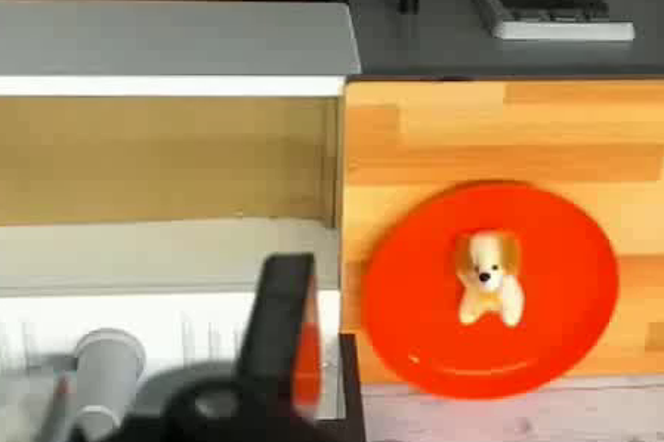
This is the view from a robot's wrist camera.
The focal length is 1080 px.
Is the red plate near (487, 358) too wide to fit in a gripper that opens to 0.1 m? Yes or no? Yes.
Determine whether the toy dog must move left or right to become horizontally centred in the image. Left.
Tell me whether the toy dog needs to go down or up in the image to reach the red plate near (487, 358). Down.
